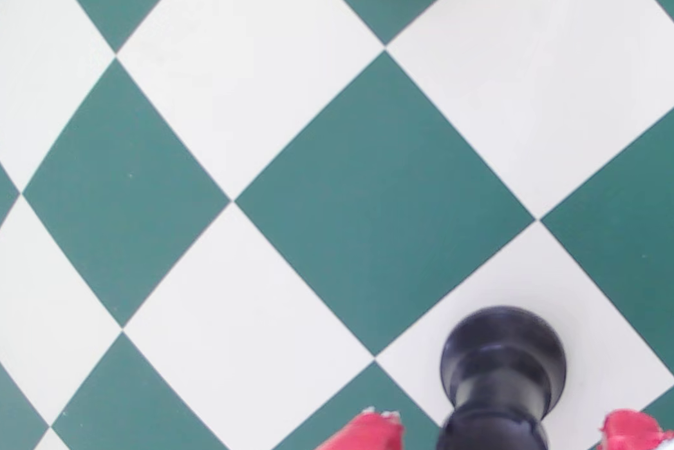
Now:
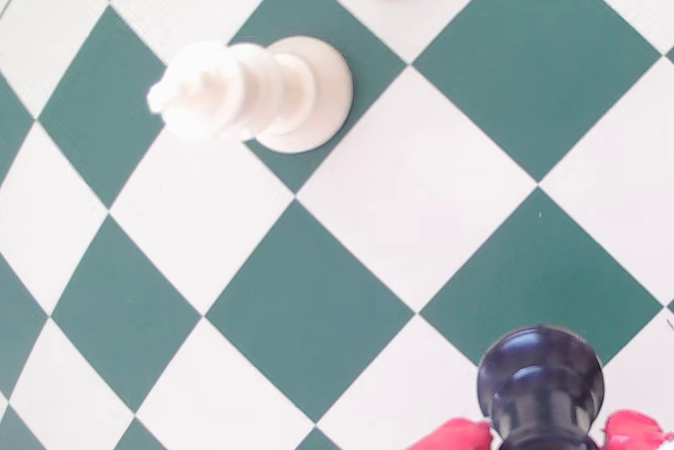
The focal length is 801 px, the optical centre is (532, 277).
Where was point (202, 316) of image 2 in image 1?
[231, 201]
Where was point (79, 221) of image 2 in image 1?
[76, 69]
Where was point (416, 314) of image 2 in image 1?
[537, 221]
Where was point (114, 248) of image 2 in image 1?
[118, 104]
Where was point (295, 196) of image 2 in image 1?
[385, 47]
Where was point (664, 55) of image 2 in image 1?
out of view
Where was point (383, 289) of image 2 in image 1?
[495, 184]
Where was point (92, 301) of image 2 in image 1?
[81, 175]
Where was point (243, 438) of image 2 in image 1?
[268, 369]
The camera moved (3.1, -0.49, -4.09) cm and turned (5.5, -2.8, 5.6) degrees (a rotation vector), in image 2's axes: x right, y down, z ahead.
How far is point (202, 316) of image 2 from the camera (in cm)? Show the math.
Match in image 1: (231, 201)
Lens distortion: too large to triangulate
Depth by eye ≈ 17.1 cm
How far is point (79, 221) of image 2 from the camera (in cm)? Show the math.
Match in image 1: (76, 69)
Lens distortion: too large to triangulate
Depth by eye ≈ 16.9 cm
